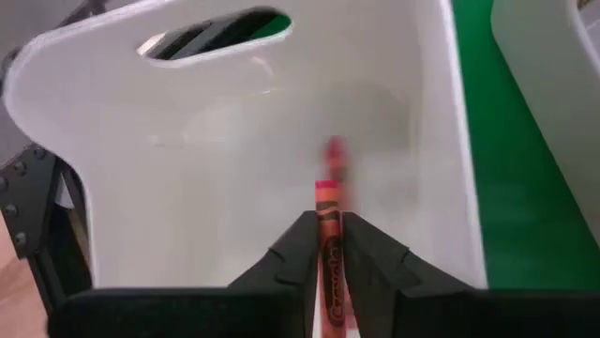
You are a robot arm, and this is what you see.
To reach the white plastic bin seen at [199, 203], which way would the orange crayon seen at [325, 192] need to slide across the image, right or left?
left
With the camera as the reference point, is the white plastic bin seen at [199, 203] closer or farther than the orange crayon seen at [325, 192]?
farther
